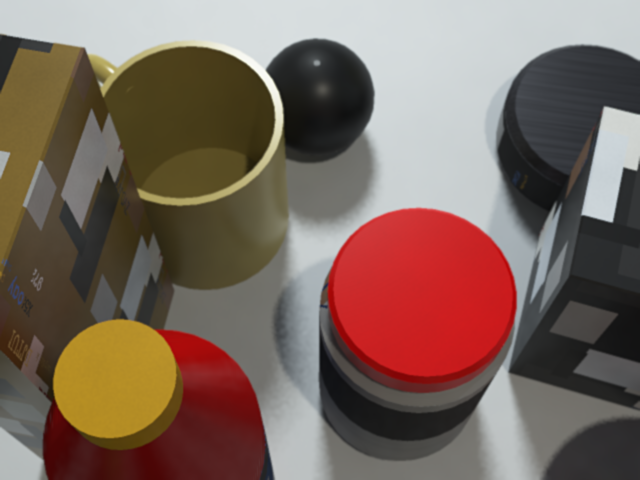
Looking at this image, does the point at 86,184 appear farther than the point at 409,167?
No

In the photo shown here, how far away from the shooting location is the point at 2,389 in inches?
11.63

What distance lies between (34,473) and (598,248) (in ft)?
0.843

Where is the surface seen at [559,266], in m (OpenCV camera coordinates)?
(0.091, 0.010, 0.356)

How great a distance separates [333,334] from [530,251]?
16.0 centimetres

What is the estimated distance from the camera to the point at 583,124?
0.446 metres

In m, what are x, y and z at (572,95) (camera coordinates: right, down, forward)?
(0.122, -0.070, 0.453)

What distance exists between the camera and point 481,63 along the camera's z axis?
0.503 meters

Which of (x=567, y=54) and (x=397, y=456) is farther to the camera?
(x=567, y=54)

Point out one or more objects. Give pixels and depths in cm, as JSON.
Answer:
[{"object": "ball", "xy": [322, 95], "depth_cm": 43.1}, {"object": "jar", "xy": [412, 331], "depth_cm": 31.5}]

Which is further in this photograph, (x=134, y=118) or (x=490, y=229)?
(x=490, y=229)

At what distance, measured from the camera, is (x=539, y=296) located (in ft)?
1.285

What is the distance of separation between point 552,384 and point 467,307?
5.05 inches

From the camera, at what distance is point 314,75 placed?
16.99 inches

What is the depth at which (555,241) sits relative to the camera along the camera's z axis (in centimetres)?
39.0

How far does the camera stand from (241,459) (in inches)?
10.73

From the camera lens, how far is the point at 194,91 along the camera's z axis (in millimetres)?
429

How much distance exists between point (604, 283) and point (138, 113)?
0.218 m
